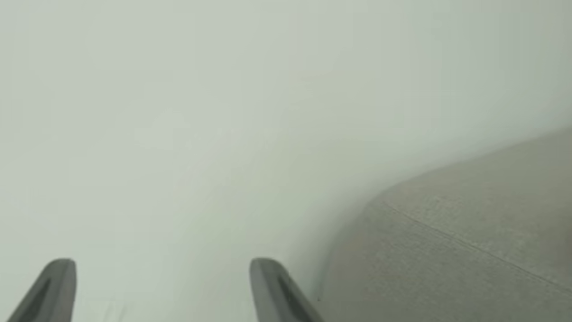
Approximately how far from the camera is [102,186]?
42.3 cm

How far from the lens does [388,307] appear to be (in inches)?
21.12

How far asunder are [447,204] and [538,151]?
0.848 feet

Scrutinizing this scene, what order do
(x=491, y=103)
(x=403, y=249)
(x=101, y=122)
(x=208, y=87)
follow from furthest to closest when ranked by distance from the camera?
(x=491, y=103) > (x=403, y=249) > (x=208, y=87) > (x=101, y=122)

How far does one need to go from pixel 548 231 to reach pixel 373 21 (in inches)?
11.47

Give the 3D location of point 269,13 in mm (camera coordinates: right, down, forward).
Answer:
(-19, -151, 480)

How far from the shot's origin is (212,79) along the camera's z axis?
46.4cm

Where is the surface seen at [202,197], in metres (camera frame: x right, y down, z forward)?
(-0.096, 0.043, 0.510)

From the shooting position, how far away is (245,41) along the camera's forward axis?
1.556ft

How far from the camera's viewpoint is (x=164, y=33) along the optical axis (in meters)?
0.41

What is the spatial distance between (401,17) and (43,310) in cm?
59.1

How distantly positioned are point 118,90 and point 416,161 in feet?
1.59

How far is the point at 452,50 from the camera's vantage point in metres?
0.69

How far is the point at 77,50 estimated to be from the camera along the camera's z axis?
0.37m

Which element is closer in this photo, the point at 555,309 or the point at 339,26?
the point at 555,309

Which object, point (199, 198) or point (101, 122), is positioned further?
point (199, 198)

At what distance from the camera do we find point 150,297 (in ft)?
1.67

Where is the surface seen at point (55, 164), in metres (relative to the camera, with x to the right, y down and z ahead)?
(-0.215, 0.001, 0.385)

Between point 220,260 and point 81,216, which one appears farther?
point 220,260

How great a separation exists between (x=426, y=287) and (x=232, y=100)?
0.29 m

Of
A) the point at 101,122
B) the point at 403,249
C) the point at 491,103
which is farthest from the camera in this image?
the point at 491,103

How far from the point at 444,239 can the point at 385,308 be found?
10.5cm

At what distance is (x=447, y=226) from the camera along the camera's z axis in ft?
1.70
